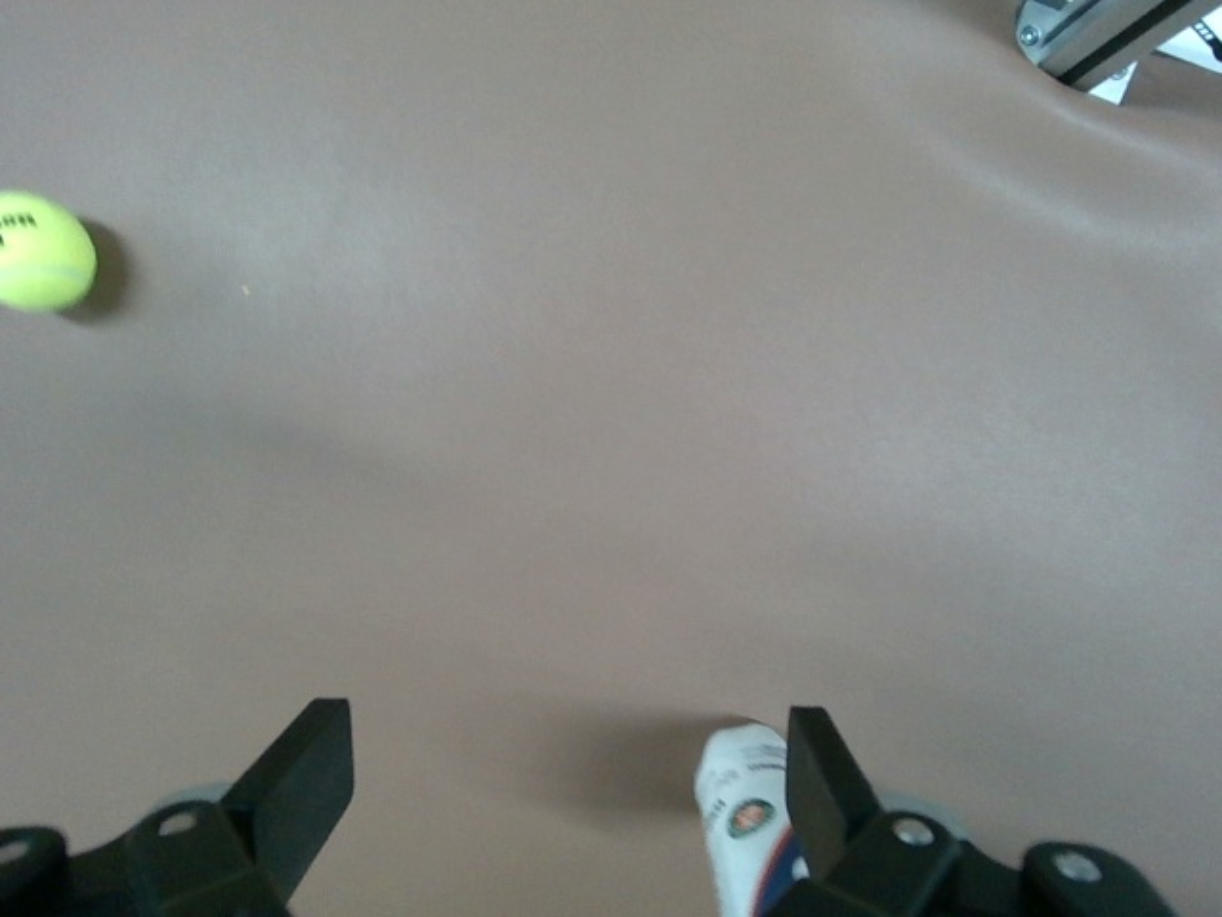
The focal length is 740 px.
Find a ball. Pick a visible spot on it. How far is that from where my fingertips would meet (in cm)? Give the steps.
Where the fingertips would meet: at (570, 746), depth ≈ 16.4 cm
Ball: at (48, 258), depth ≈ 43.8 cm
Forward = object depth - fingertip depth = 43.8 - 16.4 = 27.4 cm
Right of the fingertips ≈ -32.9 cm
Down from the fingertips ≈ -18.6 cm
Total distance = √(forward² + right² + down²) = √(27.4² + (-32.9)² + (-18.6)²) = 46.7 cm
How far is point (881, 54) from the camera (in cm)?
46.9
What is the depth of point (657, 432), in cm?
49.5
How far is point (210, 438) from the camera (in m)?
0.500
